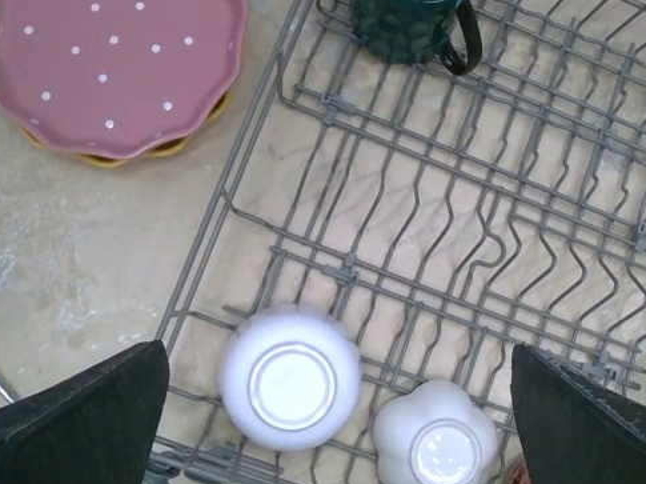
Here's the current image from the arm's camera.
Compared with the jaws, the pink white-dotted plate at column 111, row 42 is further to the left in the image.
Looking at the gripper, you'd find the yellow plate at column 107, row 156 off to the left in this shot.
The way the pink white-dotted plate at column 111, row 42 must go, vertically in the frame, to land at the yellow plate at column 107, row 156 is down.
